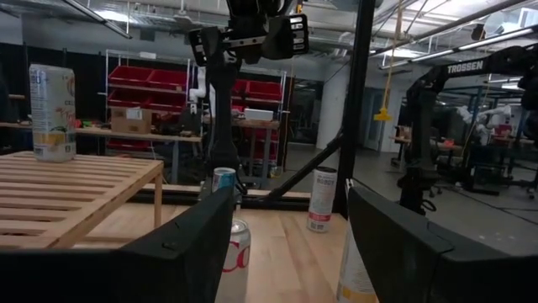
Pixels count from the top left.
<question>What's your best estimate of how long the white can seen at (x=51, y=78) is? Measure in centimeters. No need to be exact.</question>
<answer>15 cm</answer>
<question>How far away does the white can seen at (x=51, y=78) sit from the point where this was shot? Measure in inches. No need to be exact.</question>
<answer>17 in</answer>
